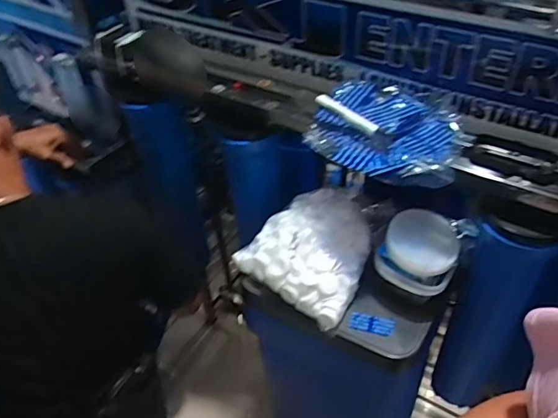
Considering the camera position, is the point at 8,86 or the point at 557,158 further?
the point at 8,86

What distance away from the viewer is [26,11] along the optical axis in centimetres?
117.9

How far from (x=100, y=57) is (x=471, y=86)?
2.204 ft

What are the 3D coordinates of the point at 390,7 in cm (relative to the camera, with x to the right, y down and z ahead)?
(16.4, -29.6, 71.3)

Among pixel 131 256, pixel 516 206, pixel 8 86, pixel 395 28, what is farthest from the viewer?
pixel 8 86

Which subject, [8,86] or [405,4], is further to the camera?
[8,86]

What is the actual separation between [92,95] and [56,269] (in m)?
0.477

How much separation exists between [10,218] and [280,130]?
19.71 inches

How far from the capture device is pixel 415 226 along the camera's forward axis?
2.544ft

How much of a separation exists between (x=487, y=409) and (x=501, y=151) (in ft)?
1.210

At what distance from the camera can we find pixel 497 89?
69.8 cm

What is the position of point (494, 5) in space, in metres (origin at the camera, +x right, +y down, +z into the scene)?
(0.282, -0.266, 0.630)

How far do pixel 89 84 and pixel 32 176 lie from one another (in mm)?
277

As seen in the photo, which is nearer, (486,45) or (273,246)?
(486,45)

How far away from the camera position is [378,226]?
868 mm

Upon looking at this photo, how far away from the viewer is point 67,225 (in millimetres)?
990

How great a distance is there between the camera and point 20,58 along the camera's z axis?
127.0 cm

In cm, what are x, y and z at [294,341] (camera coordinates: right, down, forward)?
(2.8, 23.3, 86.1)

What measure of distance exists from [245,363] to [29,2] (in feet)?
4.138

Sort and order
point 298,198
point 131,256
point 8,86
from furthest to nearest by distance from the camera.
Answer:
point 8,86 → point 131,256 → point 298,198

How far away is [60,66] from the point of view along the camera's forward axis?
3.814 ft

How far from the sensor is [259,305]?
83.8 centimetres

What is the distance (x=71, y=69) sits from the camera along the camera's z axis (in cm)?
115.8
